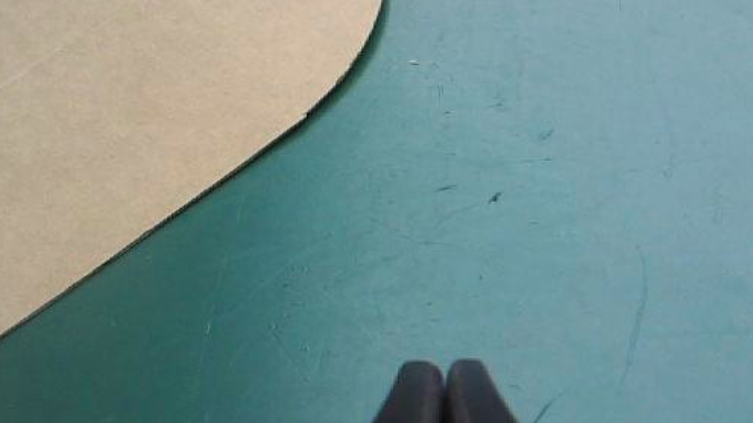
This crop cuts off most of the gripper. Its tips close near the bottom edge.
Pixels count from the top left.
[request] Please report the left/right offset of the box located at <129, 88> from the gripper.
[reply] Left by 12.1 cm
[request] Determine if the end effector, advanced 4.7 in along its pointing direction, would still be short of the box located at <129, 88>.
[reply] Yes
